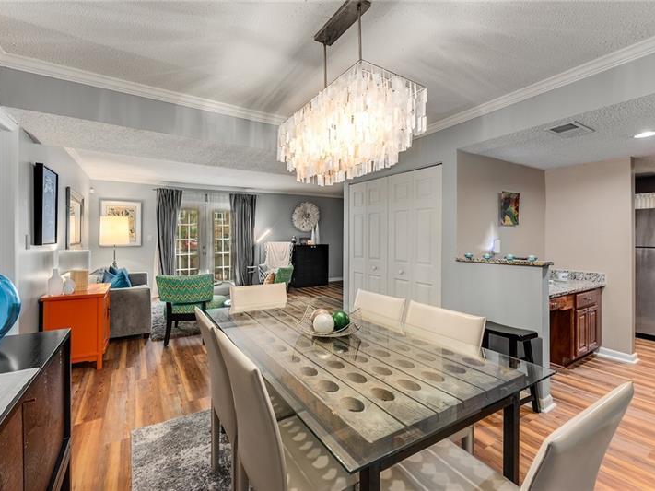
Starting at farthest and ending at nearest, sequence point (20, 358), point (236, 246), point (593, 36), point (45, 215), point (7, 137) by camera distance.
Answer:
point (236, 246)
point (45, 215)
point (7, 137)
point (593, 36)
point (20, 358)

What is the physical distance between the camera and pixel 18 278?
2215 millimetres

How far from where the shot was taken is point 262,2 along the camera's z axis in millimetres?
1521

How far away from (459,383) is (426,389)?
146 mm

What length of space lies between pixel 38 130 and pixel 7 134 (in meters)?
0.20

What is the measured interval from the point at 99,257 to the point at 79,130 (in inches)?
173

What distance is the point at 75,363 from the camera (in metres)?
2.97

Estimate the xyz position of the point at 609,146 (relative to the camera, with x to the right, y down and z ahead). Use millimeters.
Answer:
(2651, -928, 3042)

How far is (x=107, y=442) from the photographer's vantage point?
192 centimetres

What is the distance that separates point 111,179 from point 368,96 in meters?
6.06

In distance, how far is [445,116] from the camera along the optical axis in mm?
2969

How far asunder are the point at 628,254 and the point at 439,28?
335cm

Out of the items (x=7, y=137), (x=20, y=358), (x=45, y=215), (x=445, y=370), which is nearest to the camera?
(x=20, y=358)

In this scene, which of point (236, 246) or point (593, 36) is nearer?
point (593, 36)

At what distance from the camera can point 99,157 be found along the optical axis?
4.38m

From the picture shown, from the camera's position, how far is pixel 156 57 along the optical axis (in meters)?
1.96

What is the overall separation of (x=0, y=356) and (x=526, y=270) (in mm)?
3101

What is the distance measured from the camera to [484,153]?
320 cm

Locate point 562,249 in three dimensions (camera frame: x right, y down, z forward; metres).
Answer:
(2.89, 0.05, 3.96)

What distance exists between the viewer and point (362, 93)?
163 cm

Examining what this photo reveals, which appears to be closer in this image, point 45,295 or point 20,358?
point 20,358

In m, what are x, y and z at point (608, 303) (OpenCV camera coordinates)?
(3.10, 0.64, 3.57)

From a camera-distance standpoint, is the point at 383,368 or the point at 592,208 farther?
the point at 592,208
